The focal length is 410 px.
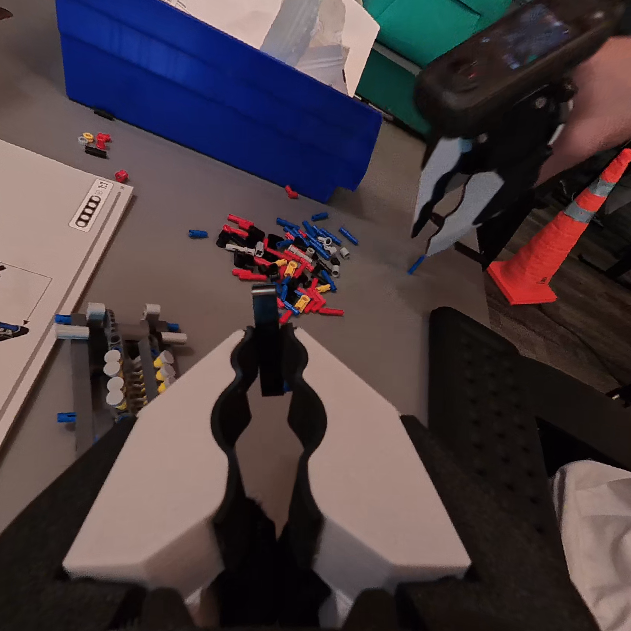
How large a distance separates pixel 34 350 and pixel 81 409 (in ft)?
0.16

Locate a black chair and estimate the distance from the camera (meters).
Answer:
[487, 393], 0.338 meters

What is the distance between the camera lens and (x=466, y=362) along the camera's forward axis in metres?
0.35

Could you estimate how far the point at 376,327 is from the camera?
1.202ft

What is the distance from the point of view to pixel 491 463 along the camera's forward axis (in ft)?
0.93

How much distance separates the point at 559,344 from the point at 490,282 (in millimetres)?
460

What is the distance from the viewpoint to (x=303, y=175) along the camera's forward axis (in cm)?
44.5

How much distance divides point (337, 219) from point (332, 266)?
3.37 inches

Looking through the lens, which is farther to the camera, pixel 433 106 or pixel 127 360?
pixel 433 106

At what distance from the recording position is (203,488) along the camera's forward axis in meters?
0.07

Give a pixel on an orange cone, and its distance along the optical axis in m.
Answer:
(549,249), 2.114 m

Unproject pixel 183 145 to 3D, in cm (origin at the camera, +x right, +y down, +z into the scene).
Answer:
(-13.5, -16.2, 42.1)

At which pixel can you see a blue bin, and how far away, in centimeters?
(208, 68), 37.0 centimeters

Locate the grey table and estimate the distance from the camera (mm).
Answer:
(156,190), 354 mm

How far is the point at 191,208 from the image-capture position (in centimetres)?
35.9

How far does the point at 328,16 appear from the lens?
0.42m

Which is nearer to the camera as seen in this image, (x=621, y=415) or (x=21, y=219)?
(x=21, y=219)

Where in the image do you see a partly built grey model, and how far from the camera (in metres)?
[127, 363], 0.199 metres

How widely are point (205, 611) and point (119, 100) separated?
41.7 centimetres

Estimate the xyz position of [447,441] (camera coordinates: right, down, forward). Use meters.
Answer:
(0.091, 0.092, 0.287)

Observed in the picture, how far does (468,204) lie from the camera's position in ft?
1.21

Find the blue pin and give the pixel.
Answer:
[415,265]

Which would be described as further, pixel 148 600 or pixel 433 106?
pixel 433 106
